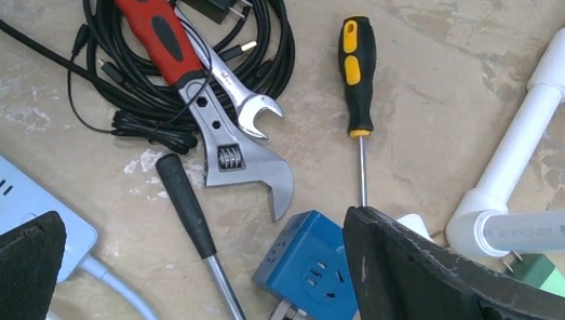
Prompt: How far into the scene is the surface at (460,318), counting from the camera (millimetres)?
Response: 81 mm.

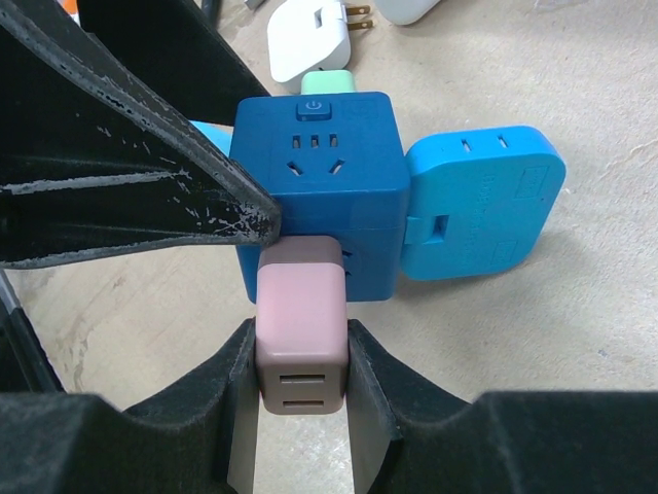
Prompt: How far into the scene is the surface at (583,316), counting from the camera (millimetres)?
Response: 178 mm.

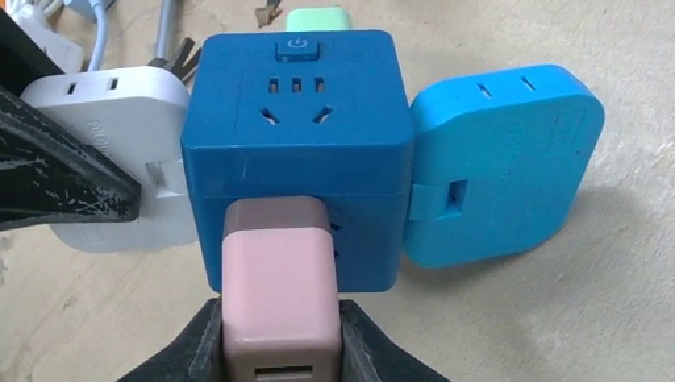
Prompt: How far into the scene is the surface at (157,320), counting from the camera (millimetres)?
Response: 295 mm.

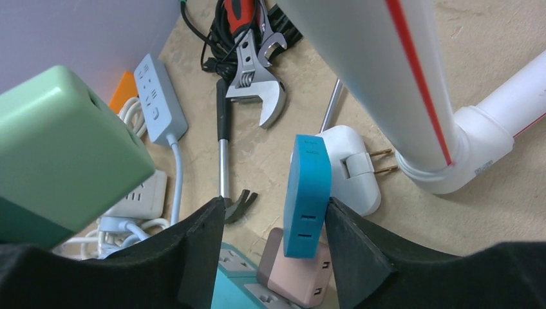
Prompt: How far into the scene is the surface at (221,25), counting from the camera (millimetres)?
Response: 347 mm.

